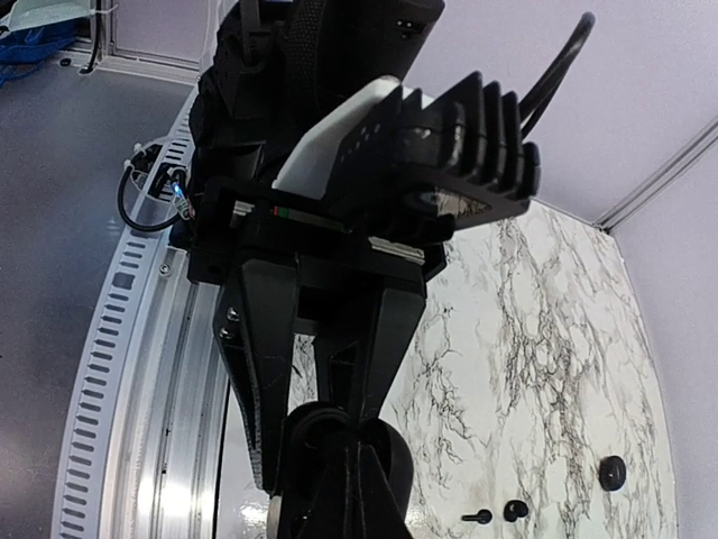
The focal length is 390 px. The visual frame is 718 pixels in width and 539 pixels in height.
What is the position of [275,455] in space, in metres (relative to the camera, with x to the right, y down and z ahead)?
(-0.024, 0.060, 0.112)

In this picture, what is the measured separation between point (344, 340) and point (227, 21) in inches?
8.49

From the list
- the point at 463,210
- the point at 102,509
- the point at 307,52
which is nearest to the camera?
the point at 463,210

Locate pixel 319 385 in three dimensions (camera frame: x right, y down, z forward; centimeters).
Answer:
(-1.3, 5.2, 16.5)

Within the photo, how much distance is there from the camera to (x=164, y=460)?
0.248 meters

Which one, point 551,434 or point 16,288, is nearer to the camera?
point 16,288

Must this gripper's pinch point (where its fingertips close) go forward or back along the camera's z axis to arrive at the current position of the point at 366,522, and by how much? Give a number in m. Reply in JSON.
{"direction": "back", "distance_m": 0.033}

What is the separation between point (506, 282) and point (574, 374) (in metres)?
0.162

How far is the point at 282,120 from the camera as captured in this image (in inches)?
7.38

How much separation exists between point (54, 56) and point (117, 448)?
542 mm

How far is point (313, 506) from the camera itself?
0.215ft

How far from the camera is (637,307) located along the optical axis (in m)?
0.609

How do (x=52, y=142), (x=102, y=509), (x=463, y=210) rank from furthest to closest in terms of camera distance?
(x=52, y=142) > (x=102, y=509) > (x=463, y=210)

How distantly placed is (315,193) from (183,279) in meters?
0.242

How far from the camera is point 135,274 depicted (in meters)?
0.312

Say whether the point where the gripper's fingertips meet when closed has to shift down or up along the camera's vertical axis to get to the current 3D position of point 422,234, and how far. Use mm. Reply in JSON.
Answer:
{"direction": "up", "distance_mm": 61}

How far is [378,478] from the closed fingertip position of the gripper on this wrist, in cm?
2.1

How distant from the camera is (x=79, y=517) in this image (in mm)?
197

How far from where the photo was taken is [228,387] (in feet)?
0.975

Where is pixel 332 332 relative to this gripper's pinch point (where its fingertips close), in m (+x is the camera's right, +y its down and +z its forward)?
(-0.008, -0.025, 0.064)

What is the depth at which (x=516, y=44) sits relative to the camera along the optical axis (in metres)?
0.454

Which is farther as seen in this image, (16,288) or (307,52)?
(16,288)

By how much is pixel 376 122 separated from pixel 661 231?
32.46 inches

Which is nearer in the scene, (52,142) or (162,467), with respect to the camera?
(162,467)

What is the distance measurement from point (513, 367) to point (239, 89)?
15.73 inches

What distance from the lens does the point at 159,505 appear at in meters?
0.228

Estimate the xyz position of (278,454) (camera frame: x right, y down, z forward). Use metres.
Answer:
(-0.022, 0.059, 0.112)
